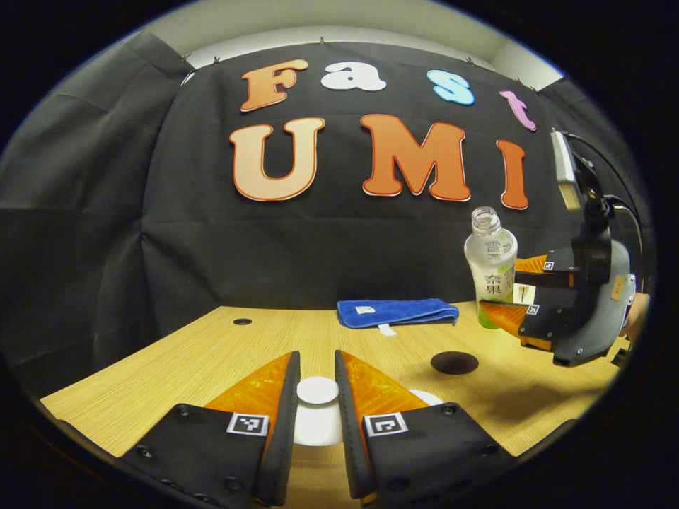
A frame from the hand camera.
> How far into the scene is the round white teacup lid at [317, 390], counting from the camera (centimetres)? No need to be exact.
Roughly 10 cm.
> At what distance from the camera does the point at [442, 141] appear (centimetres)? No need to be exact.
Roughly 61 cm.
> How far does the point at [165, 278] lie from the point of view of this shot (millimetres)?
Roughly 598 mm.
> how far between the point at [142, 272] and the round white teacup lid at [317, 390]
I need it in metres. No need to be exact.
Roughly 0.79 m.
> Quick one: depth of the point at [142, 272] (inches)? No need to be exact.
Roughly 21 in.
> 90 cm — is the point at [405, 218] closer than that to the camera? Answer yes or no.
Yes.
